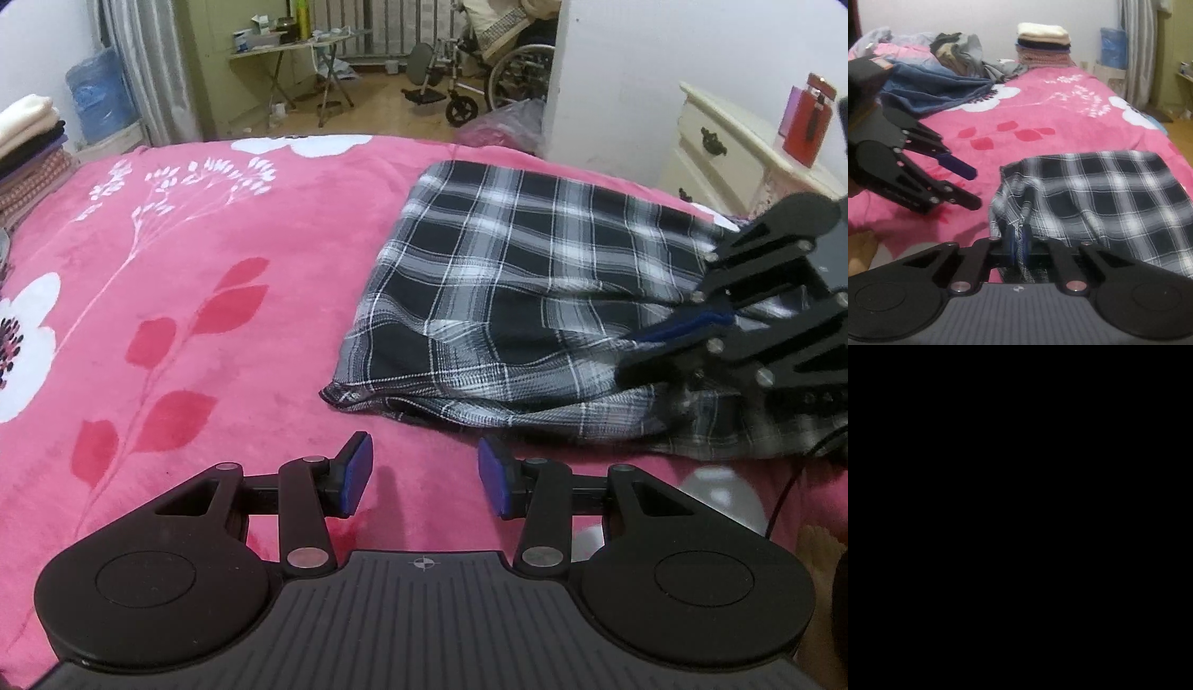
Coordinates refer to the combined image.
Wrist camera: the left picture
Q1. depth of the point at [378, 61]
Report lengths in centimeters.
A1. 235.7

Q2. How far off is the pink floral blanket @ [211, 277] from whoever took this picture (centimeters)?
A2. 26.2

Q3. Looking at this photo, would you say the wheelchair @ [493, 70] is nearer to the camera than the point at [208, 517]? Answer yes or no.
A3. no

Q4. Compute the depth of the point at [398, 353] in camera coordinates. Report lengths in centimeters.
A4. 19.2

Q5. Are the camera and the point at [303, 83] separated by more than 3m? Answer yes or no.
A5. no

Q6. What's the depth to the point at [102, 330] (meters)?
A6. 0.230

